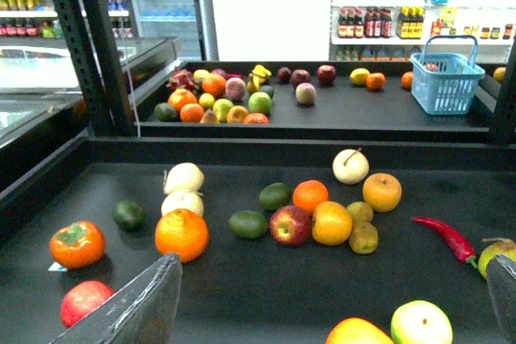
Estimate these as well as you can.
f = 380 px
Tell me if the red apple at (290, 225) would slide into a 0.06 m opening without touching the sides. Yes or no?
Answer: no
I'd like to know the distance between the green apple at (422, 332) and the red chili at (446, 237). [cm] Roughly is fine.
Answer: 29 cm
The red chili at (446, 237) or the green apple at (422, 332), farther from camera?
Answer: the red chili
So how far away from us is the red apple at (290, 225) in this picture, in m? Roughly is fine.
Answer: 0.71 m
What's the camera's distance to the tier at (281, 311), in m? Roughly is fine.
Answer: 0.61 m
